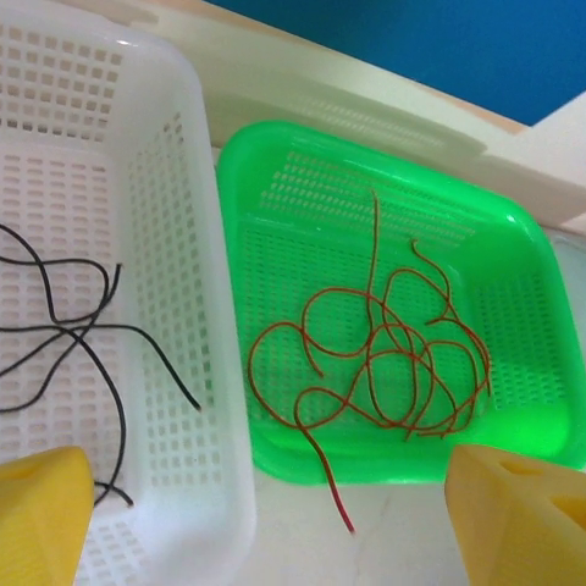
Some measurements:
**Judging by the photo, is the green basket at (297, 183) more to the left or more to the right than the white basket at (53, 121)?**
right

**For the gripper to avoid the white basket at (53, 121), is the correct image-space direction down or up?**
down

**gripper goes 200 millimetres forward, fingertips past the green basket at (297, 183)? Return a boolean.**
False

